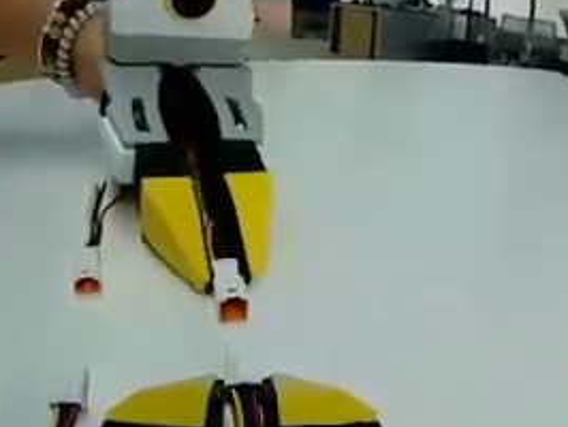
Q1. So how far away from us is the surface at x=107, y=141 in this picture? A rough figure will do.
A1. 200 mm.

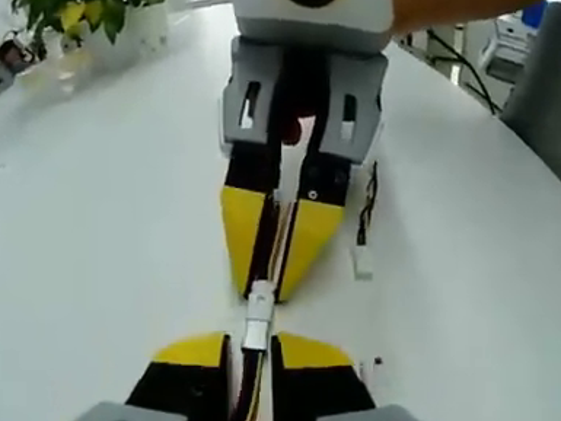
Q2. So how far away from us is the surface at x=488, y=248 in this picture? A rough figure will do.
A2. 154 mm.

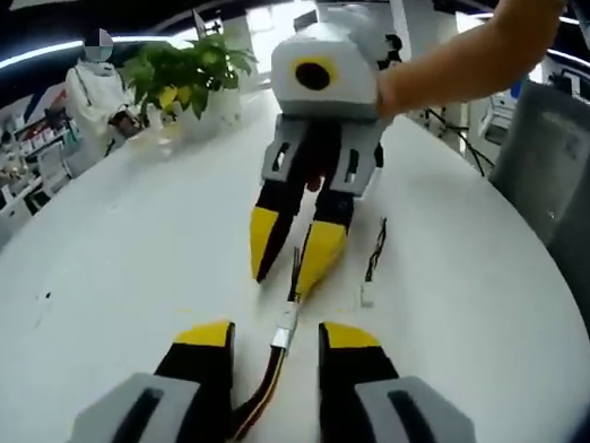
Q3. So how far away from us is the surface at x=439, y=104 in this picture? A rough figure will do.
A3. 209 mm.

